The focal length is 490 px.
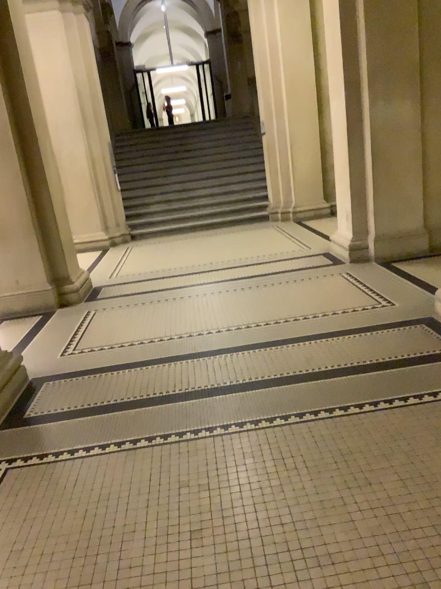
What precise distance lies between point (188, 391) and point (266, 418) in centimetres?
60

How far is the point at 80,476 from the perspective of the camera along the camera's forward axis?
7.59ft

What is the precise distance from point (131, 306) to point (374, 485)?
11.0 feet

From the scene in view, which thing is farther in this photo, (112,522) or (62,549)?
(112,522)

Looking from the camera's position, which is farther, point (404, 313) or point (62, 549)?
point (404, 313)

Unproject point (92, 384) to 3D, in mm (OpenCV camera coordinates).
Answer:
(-858, 646, 3287)

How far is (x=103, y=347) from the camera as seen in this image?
3895mm

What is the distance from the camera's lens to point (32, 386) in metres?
3.36

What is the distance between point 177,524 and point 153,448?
58 cm

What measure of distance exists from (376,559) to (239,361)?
1.79 m

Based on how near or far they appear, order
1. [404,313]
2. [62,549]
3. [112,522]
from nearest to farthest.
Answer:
1. [62,549]
2. [112,522]
3. [404,313]

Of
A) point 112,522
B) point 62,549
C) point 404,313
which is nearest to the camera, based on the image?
point 62,549

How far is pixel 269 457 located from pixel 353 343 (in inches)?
53.3

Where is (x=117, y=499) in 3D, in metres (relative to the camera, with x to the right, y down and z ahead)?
(-0.44, 0.91, 2.12)

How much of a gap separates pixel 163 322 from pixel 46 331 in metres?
1.08

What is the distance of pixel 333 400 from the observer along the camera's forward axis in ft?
8.77

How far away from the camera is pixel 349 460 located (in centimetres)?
217

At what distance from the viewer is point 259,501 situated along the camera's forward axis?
1995 mm

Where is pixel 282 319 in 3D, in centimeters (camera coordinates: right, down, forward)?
(52, 26, 401)

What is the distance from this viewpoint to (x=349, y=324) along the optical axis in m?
3.70

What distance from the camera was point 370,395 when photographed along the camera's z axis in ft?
8.76

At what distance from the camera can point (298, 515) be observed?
6.19 feet
